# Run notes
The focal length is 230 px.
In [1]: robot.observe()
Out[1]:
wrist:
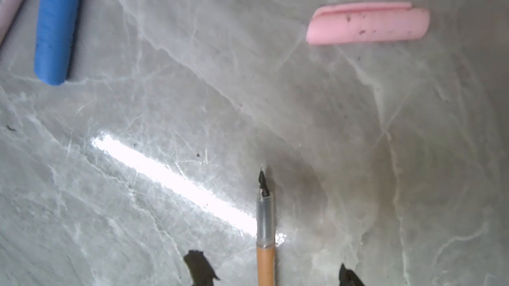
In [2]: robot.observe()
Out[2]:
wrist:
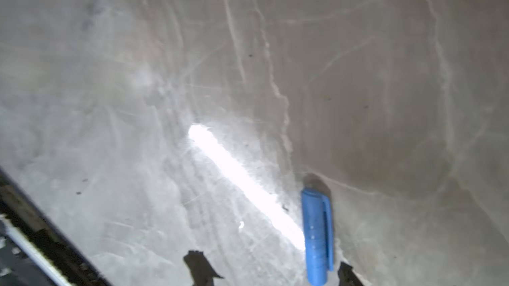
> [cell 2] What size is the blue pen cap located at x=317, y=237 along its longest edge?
0.058 m
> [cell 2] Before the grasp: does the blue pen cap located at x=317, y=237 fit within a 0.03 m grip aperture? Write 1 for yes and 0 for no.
1
